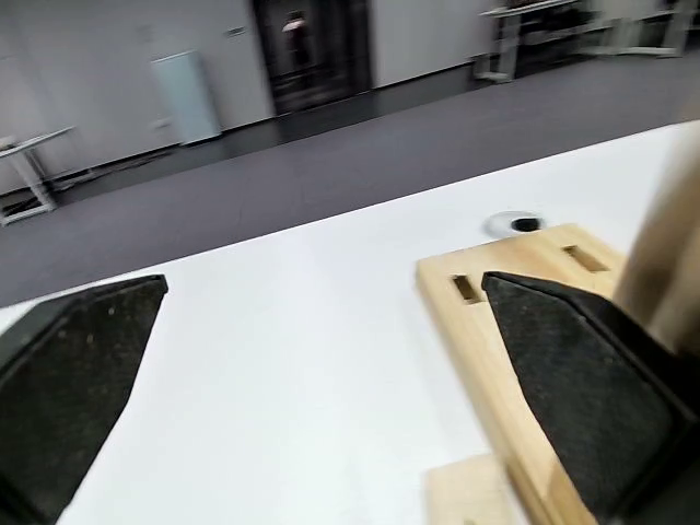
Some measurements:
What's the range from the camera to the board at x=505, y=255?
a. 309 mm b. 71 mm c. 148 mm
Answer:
a
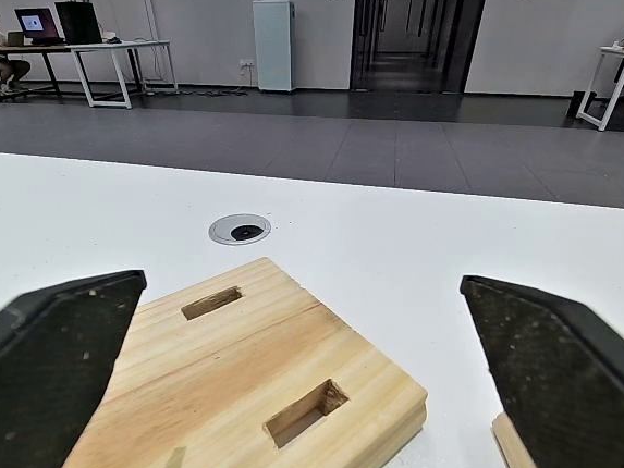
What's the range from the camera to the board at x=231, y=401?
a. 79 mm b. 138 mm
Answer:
b
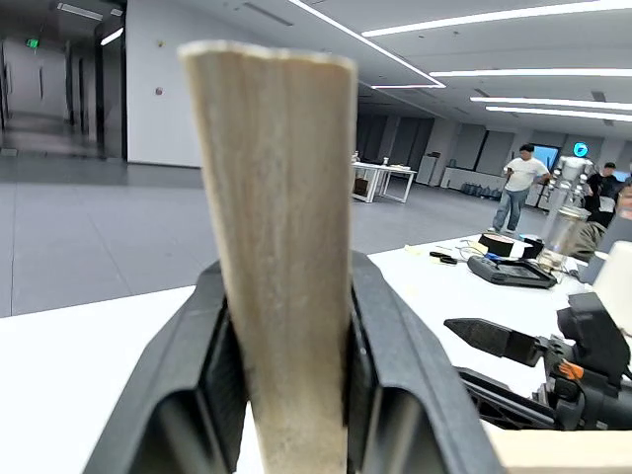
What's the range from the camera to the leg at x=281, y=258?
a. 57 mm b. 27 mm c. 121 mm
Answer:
a
